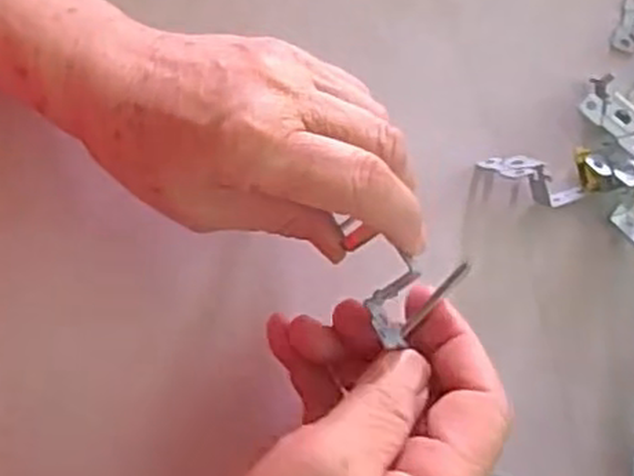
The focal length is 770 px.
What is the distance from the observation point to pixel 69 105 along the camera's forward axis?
11.36 inches

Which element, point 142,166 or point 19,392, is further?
point 19,392

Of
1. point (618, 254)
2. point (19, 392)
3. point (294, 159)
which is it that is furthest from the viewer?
point (618, 254)

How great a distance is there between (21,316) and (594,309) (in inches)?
9.94

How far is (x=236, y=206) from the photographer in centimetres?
30.4

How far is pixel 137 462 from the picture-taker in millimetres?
332

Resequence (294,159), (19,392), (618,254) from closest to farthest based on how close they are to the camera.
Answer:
1. (294,159)
2. (19,392)
3. (618,254)

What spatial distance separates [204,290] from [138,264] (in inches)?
1.26

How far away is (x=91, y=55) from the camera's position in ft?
0.942

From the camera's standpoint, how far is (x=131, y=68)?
0.286 m

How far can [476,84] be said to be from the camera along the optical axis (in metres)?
0.387

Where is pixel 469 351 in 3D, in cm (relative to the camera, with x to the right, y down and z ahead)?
(5.2, 3.9, 30.7)

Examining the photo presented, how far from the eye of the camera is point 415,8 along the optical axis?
0.386m

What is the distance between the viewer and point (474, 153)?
1.248 ft

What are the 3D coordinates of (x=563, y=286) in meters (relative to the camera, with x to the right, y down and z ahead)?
(0.105, 0.018, 0.376)

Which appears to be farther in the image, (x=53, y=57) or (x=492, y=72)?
(x=492, y=72)

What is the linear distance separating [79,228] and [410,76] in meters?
0.174

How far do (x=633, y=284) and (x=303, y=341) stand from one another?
15.3cm

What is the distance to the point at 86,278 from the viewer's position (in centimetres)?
34.2

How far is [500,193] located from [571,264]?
0.042 meters

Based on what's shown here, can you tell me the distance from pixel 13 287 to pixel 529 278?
0.231 metres

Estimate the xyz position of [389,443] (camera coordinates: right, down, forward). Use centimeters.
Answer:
(2.1, 6.6, 27.9)
